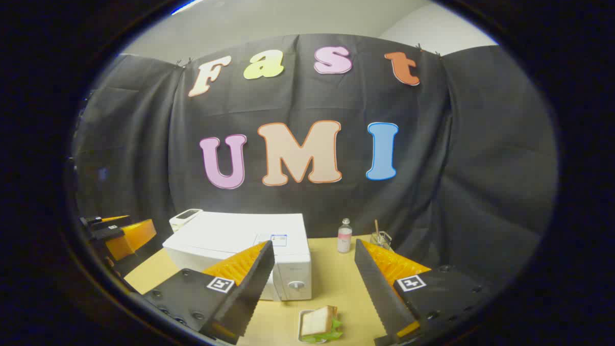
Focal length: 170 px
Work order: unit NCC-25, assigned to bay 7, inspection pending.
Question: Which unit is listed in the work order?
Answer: NCC-25

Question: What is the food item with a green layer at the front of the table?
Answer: A sandwich

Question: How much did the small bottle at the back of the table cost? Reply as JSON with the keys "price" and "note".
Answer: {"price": null, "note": "The photo doesn't show what the bottle cost."}

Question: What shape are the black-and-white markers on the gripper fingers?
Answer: Square

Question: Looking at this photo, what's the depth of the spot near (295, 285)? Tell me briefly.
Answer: Somewhere near 32.7 centimetres.

